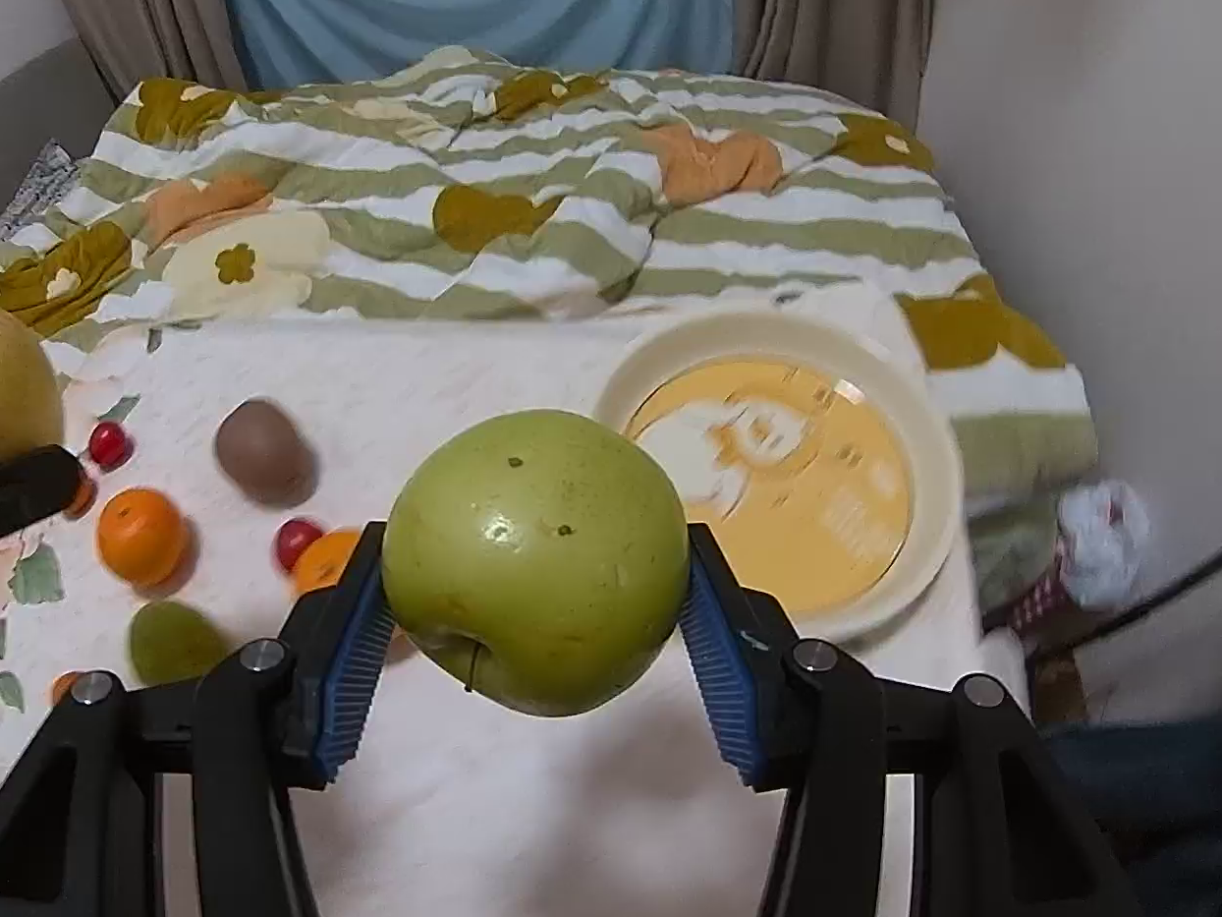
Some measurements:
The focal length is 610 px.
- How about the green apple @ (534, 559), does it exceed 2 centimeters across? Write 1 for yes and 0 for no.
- 1
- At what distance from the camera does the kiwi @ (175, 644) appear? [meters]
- Maybe 0.23 meters.
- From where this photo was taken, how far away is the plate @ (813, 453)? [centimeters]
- It's about 30 centimeters away.
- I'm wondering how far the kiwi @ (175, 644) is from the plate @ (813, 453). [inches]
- Approximately 13 inches.
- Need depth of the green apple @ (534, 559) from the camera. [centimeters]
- Looks like 8 centimeters.
